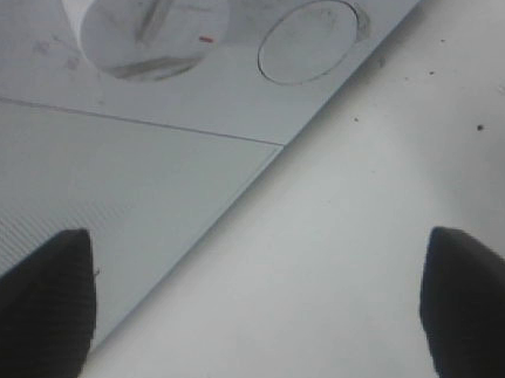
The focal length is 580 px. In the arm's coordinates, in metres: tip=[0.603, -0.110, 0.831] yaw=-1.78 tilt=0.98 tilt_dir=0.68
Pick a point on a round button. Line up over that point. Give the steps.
Round button: at (311, 40)
Going straight down, the gripper lands at: (465, 258)
Error right in the image ≈ -0.022 m
Error up in the image ≈ 0.064 m
Image right, in the arm's axes = (cos(yaw), sin(yaw)) = (cos(-1.78), sin(-1.78)) = (-0.208, -0.978)
Image up, in the arm's axes = (-sin(yaw), cos(yaw)) = (0.978, -0.208)
Move = error right * image right + error up * image up = -0.022 * (-0.208, -0.978) + 0.064 * (0.978, -0.208) = (0.067, 0.008) m
Target = tip + move = (0.603, -0.110) + (0.067, 0.008) = (0.670, -0.102) m
Length of the move = sqrt(0.067^2 + 0.008^2) = 0.067 m
Lined up to begin with (within 0.02 m)? 0.067 >= 0.02, so no
